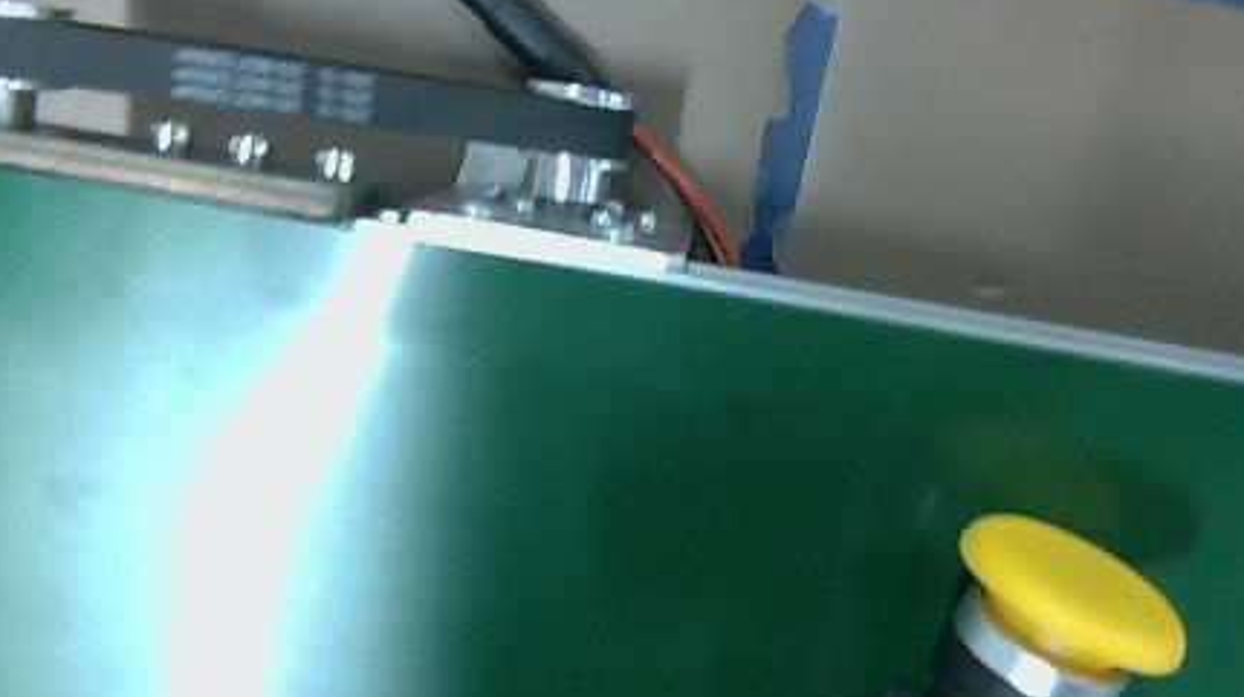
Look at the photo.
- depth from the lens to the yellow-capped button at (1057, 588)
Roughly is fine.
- 21 cm
